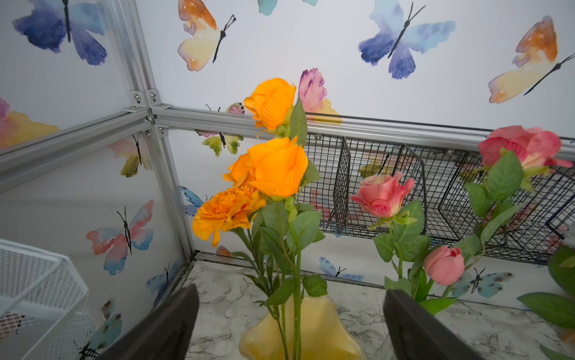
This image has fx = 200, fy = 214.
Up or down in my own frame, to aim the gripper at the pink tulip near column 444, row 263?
Down.
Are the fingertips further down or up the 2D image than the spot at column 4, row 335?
Up.
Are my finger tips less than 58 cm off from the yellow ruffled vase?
Yes.
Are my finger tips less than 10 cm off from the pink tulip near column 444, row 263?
No.
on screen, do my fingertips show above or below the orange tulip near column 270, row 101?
Below.
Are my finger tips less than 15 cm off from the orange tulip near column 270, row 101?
No.
